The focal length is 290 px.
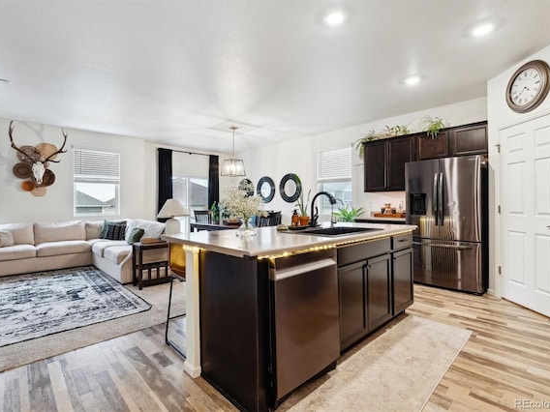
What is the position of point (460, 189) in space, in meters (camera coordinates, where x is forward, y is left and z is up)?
(3.77, -2.36, 0.22)

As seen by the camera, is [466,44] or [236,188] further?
[466,44]

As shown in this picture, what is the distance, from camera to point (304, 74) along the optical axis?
3429 millimetres

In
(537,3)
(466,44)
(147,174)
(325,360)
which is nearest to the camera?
(325,360)

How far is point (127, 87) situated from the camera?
368cm

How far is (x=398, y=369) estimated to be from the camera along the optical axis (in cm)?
210

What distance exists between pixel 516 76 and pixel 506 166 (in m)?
1.00

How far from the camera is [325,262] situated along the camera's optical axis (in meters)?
1.96

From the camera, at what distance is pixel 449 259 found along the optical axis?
388cm

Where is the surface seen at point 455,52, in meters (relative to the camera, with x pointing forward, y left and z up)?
(2.99, -1.83, 1.56)

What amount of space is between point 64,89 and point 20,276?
310cm

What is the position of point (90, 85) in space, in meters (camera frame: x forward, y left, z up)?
(3.59, 2.34, 1.53)

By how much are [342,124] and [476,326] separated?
13.2 feet

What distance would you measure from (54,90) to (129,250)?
7.81 ft

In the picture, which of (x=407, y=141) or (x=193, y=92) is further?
(x=407, y=141)

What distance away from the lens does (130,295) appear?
369 cm

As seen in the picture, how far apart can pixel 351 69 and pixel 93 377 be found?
3724 mm

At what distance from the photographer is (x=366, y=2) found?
2208 millimetres

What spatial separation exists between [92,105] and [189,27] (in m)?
2.76

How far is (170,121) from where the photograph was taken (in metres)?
5.21

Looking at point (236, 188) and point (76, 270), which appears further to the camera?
point (76, 270)

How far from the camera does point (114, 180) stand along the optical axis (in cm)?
628

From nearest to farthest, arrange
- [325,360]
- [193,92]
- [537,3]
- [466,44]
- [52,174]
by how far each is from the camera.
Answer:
[325,360]
[537,3]
[466,44]
[193,92]
[52,174]
